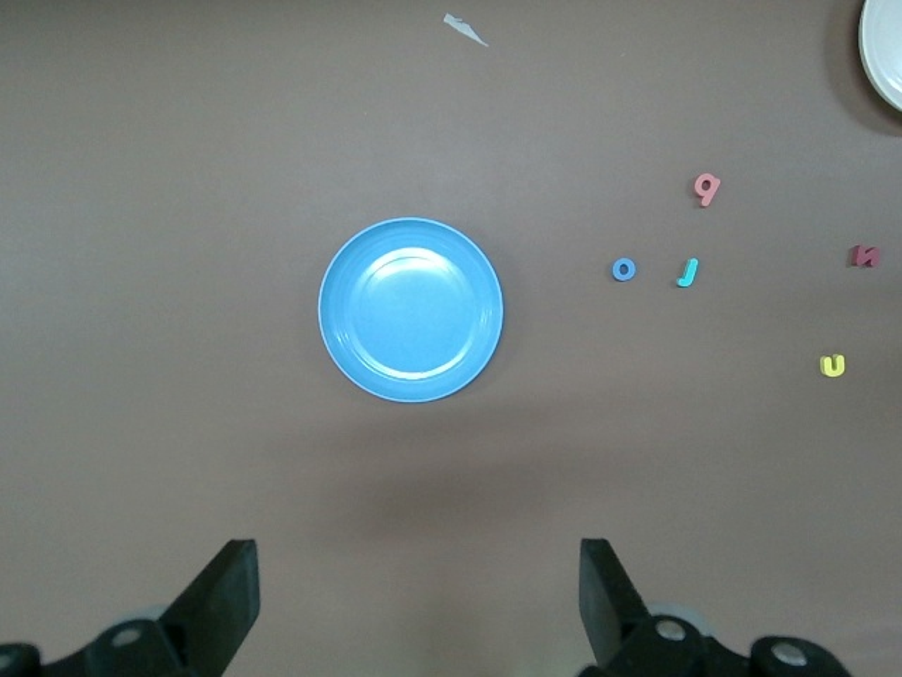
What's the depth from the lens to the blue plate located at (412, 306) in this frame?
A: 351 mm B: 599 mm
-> B
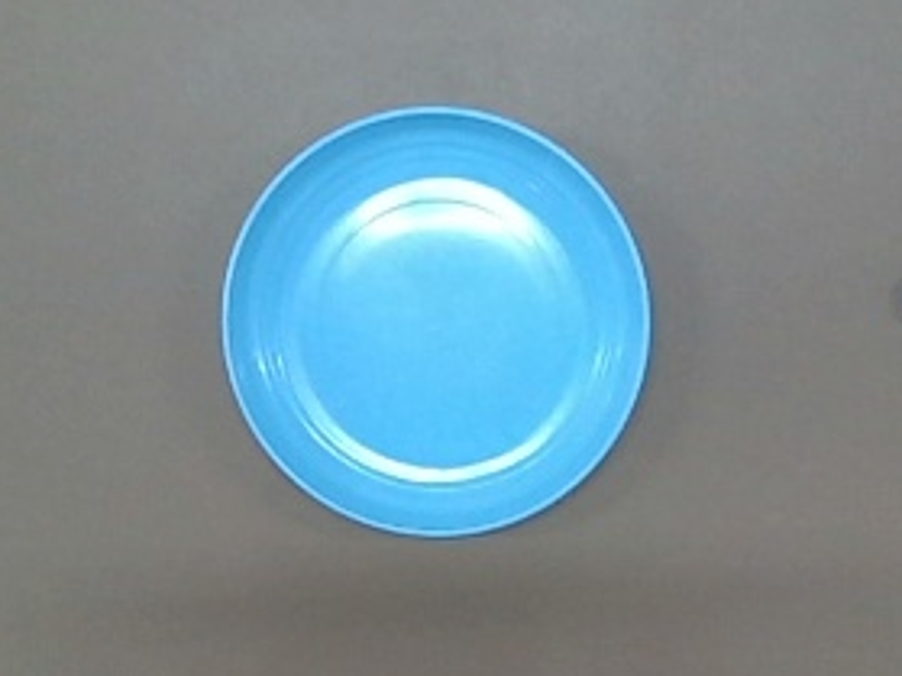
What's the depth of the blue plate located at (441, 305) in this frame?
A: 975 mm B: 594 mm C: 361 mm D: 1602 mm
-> B
